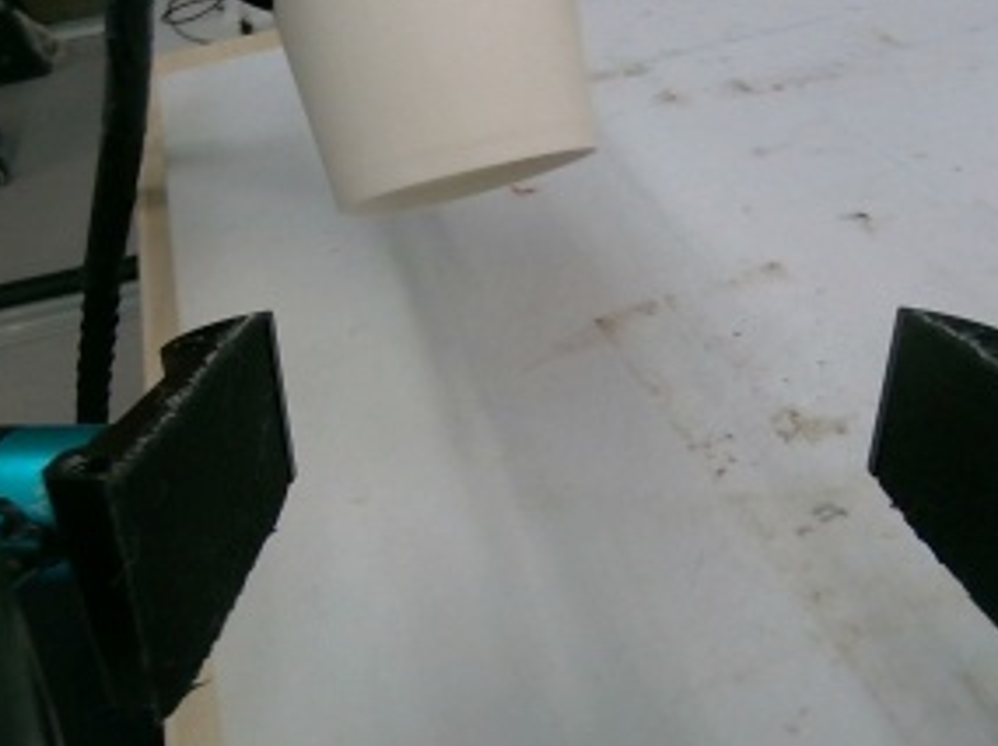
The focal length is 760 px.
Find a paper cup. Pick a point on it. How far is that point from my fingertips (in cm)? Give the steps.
Where the fingertips would meet: at (581, 439), depth ≈ 11.2 cm
Paper cup: at (435, 57), depth ≈ 12.9 cm
Ahead = object depth - fingertip depth = 12.9 - 11.2 = 1.7 cm
Right of the fingertips ≈ -2.3 cm
Down from the fingertips ≈ -6.4 cm
Straight-line distance = √(ahead² + right² + down²) = √(1.7² + (-2.3)² + (-6.4)²) = 7.0 cm
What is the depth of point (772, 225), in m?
0.298
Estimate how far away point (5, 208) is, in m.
1.769
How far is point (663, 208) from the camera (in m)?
0.311
